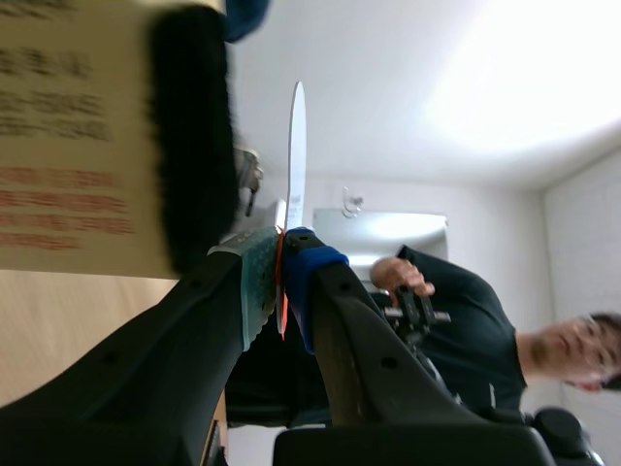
Looking from the camera, how much further away is the surface at 507,224 than the surface at 113,71 (m)?

2.40 m.

Looking at this photo, would you say the surface at 71,69 is nearer to the camera than the surface at 379,190?

Yes.

Quick one: the surface at 400,207 nearer the lens than the surface at 347,382?

No.

Is the surface at 571,81 in excess of 0.7 m from the lens?

Yes.

Tell me how far it is between the surface at 71,69 and the surface at 379,190. Measure in m.

2.53 m.

